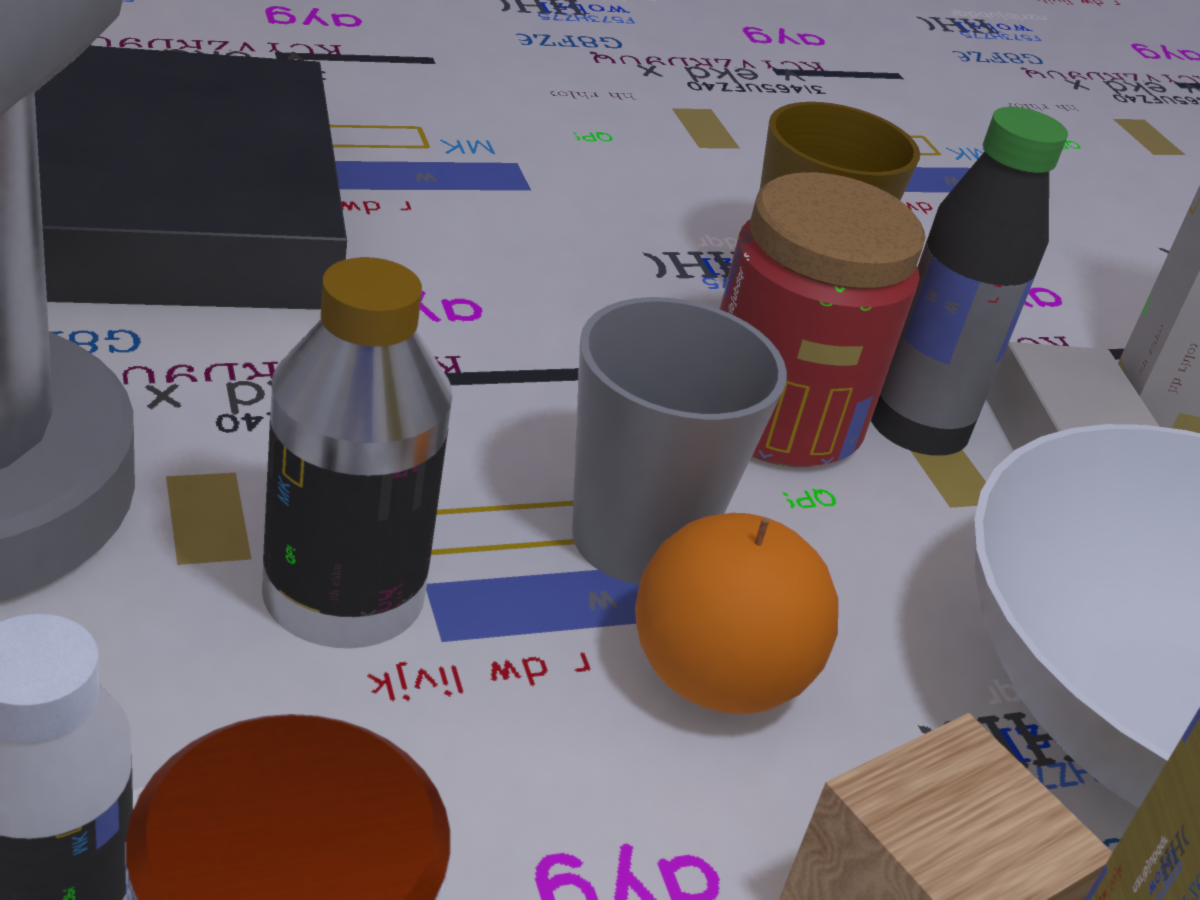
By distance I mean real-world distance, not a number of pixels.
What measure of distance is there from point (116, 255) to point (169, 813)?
15.04 inches

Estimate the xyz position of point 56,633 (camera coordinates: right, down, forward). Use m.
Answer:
(-0.133, 0.045, 0.374)

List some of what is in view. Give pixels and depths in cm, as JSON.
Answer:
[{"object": "bottle", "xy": [355, 463], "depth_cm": 47.2}]

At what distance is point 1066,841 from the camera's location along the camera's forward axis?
42.9 cm

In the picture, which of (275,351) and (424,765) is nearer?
(424,765)

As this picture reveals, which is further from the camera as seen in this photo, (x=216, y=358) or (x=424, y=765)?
(x=216, y=358)

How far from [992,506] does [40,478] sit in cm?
33.2

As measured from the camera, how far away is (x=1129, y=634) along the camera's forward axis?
59.1 centimetres

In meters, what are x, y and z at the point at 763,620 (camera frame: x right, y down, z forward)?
(0.052, 0.054, 0.488)

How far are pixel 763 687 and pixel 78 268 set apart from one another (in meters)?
0.344

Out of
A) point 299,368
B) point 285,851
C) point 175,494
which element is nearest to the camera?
point 285,851

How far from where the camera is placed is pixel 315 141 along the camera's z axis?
722 millimetres

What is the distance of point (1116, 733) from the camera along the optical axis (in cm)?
46.3

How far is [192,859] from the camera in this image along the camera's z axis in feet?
0.995

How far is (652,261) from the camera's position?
761mm

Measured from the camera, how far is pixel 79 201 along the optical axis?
0.645 meters

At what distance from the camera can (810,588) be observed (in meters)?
0.498

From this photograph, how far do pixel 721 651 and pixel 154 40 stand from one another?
0.556m
